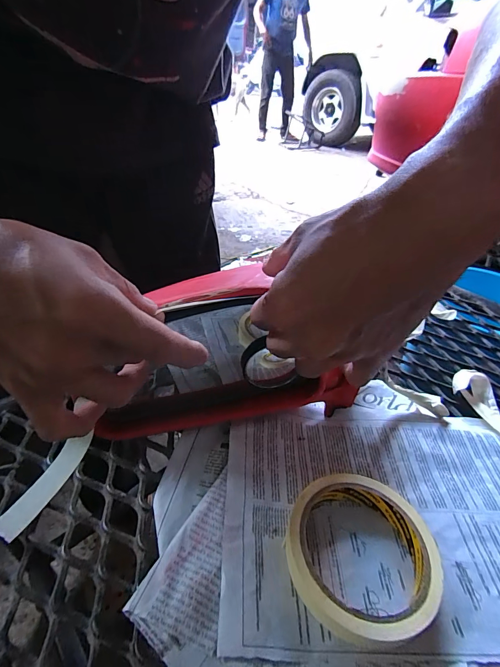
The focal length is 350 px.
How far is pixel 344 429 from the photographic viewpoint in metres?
0.32

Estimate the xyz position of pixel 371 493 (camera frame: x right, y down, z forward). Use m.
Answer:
(0.090, 0.118, 0.258)

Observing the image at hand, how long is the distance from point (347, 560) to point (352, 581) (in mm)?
13

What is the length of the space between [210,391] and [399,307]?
216mm

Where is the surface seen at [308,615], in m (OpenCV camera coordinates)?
(0.035, 0.169, 0.208)

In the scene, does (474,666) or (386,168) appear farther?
(386,168)

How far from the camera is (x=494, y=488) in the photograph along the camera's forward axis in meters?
0.29

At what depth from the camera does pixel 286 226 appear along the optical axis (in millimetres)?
2305

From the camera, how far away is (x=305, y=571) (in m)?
0.21

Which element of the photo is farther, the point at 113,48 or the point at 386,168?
the point at 386,168

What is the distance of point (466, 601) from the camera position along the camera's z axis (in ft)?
0.72

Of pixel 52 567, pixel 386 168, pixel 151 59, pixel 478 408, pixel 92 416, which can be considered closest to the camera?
pixel 92 416

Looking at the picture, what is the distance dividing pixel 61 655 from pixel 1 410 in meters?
0.21

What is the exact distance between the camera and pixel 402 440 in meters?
0.31

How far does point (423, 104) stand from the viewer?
1.19 m

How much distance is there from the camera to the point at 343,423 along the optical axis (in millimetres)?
326

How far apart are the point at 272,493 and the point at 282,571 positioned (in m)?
0.05

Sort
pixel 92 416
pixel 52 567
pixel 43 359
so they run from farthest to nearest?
1. pixel 52 567
2. pixel 92 416
3. pixel 43 359

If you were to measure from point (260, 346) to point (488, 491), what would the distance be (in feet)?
0.73

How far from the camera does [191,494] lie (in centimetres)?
26.2

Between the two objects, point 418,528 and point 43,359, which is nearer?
point 43,359

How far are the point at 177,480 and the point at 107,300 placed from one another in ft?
0.57

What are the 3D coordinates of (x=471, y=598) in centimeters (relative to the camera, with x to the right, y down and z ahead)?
(14.1, 16.9, 22.2)
